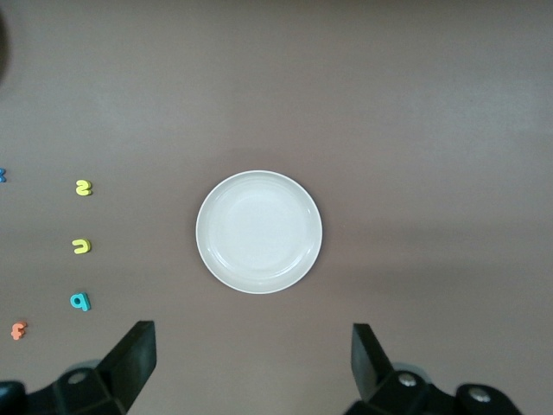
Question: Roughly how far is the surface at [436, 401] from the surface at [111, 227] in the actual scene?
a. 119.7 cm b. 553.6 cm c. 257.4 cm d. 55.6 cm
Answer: d. 55.6 cm

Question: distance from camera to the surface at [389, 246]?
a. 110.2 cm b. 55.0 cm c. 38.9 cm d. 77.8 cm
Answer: b. 55.0 cm

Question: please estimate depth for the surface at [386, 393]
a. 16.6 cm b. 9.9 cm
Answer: b. 9.9 cm

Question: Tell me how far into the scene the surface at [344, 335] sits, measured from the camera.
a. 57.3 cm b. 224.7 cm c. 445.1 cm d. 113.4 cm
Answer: a. 57.3 cm

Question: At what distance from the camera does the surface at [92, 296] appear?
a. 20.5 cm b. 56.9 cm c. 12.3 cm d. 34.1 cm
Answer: b. 56.9 cm

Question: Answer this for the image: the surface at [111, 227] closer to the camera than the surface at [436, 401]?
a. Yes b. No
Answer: b. No

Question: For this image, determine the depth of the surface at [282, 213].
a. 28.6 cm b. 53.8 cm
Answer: b. 53.8 cm

